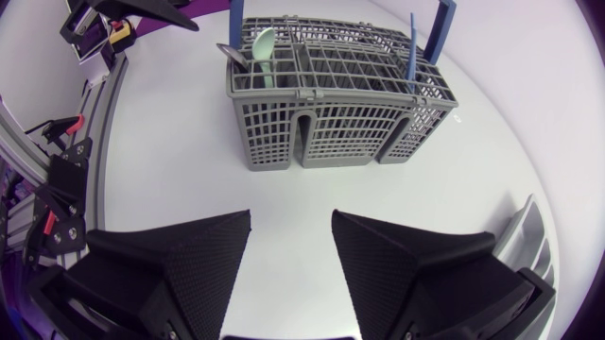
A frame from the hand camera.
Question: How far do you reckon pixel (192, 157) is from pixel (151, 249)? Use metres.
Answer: ~0.224 m

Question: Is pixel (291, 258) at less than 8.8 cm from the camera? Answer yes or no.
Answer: no

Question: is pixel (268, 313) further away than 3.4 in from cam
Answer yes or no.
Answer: yes

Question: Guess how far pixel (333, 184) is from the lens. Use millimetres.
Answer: The camera is 244 mm from pixel (333, 184).

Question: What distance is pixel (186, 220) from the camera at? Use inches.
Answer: About 8.2 in.

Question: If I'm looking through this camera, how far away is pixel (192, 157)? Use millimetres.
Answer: Around 248 mm.

